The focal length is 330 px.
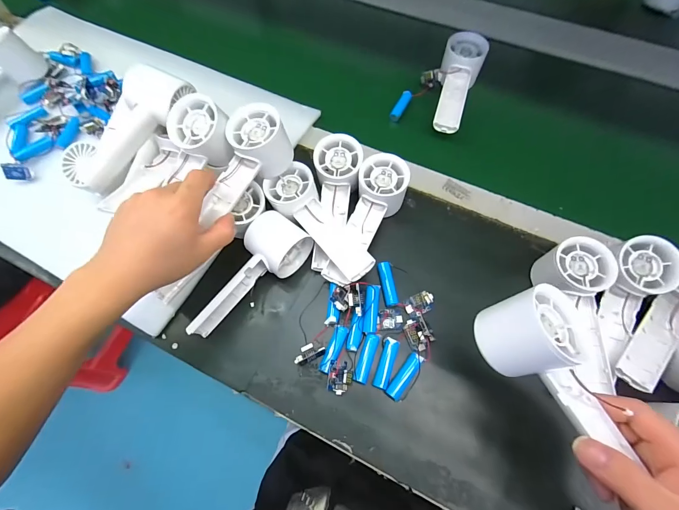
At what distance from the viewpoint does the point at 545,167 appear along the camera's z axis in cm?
89.0

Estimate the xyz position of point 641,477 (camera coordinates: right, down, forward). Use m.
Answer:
(0.184, 0.135, 0.198)

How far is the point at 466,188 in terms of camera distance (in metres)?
0.423

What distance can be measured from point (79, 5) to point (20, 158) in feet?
1.415

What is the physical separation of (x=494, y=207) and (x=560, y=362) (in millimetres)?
241

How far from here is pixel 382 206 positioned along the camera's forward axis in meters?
0.377

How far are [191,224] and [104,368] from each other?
3.339 feet

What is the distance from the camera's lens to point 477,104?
105.9 centimetres

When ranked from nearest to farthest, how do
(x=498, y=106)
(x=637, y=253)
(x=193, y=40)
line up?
(x=637, y=253)
(x=498, y=106)
(x=193, y=40)

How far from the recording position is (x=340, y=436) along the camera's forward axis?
1.053 feet

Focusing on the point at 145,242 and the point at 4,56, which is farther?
the point at 4,56

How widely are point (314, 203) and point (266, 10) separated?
1193 mm

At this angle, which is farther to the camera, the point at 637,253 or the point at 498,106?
the point at 498,106

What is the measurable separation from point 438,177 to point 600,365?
0.267m

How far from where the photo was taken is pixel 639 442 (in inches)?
8.96

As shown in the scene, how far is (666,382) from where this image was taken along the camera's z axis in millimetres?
326

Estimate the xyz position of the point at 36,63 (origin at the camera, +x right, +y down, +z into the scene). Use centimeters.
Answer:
(-46.2, -29.2, 49.5)

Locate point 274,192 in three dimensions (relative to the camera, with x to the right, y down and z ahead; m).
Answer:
(-0.075, -0.072, 0.374)

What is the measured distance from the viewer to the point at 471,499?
0.976 feet

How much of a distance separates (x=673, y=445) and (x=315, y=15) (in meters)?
1.363

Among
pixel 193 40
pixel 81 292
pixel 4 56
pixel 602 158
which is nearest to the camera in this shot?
pixel 81 292

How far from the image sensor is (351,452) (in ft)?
1.032

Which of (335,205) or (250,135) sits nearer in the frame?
(250,135)
